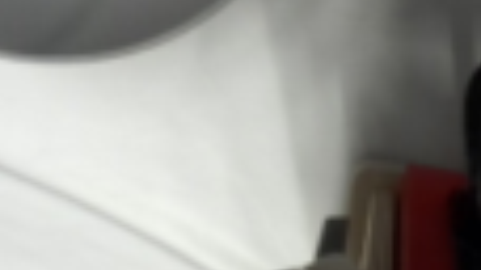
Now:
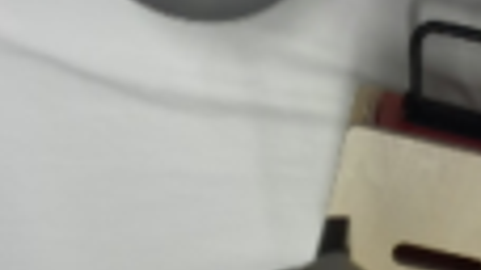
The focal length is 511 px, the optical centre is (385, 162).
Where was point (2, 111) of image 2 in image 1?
out of view
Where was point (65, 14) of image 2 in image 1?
out of view
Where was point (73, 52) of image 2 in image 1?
out of view
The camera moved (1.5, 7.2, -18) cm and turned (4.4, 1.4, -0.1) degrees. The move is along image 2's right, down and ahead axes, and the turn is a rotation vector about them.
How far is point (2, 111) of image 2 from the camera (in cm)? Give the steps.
In image 1: out of view, so can't triangulate
Depth ≈ 41.9 cm
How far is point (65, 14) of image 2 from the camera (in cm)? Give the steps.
In image 1: out of view, so can't triangulate
Depth ≈ 38.9 cm
